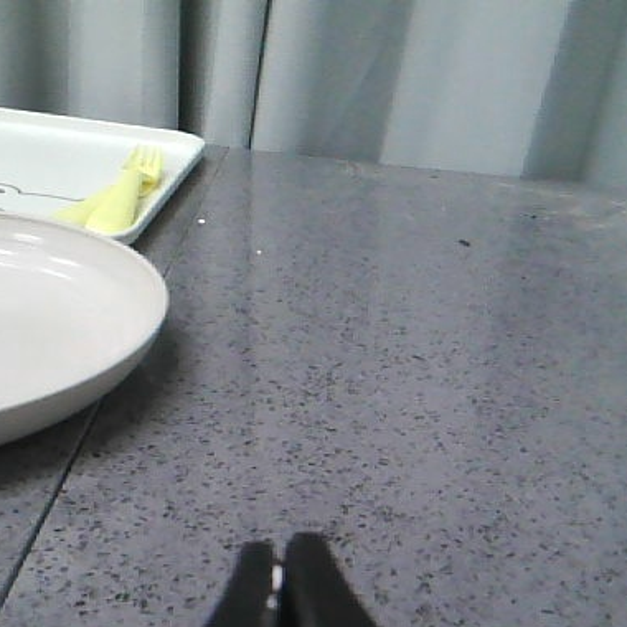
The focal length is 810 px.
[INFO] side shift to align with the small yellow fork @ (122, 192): 3.8 in left
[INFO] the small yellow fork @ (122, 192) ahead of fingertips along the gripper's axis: 15.3 in
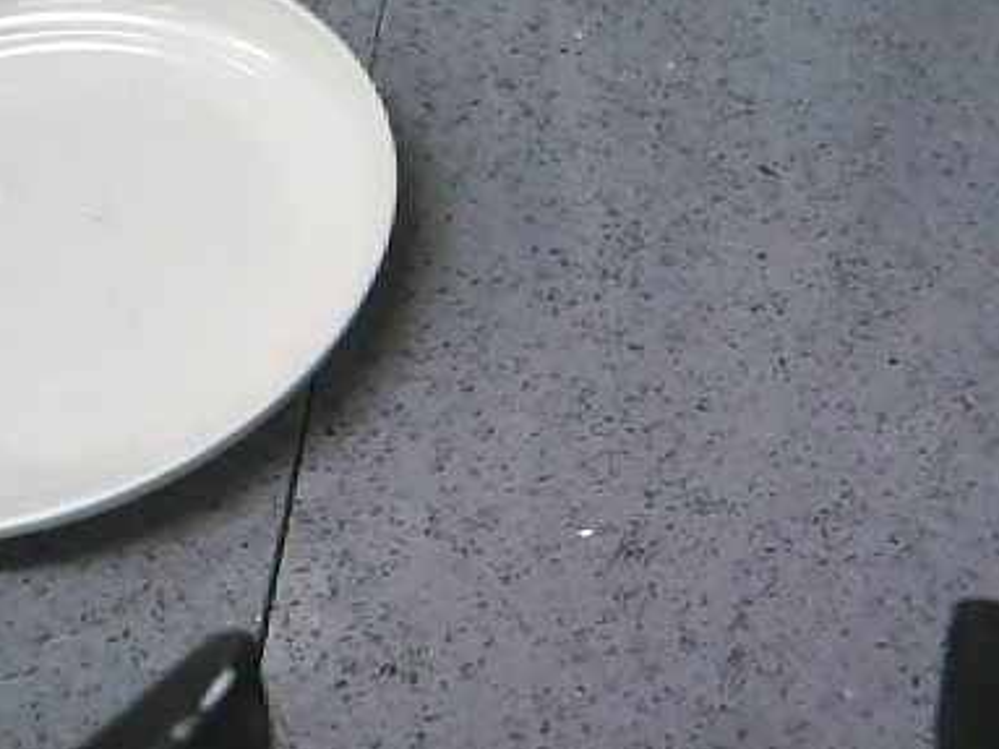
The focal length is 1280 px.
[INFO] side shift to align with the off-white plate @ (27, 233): 6.3 in left
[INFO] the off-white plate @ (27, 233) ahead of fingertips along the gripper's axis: 9.7 in
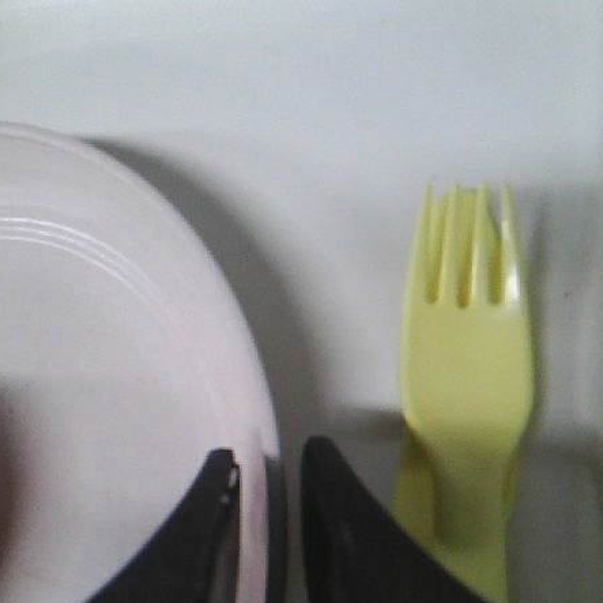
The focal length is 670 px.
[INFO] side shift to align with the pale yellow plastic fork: 1.3 in right
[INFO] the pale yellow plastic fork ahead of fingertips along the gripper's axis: 0.6 in
